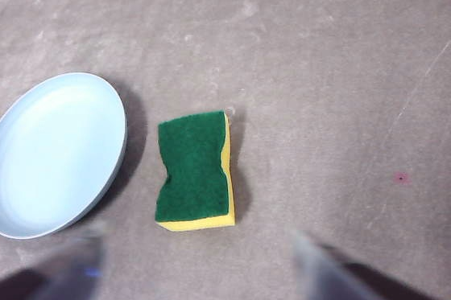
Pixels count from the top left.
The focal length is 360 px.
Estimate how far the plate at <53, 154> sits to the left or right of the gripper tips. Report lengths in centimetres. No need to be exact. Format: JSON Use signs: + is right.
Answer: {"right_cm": -17}
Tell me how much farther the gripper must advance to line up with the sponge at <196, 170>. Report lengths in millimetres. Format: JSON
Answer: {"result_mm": 173}
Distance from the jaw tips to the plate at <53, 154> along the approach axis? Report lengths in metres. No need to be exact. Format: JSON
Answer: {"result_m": 0.28}
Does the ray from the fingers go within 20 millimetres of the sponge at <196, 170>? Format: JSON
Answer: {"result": false}
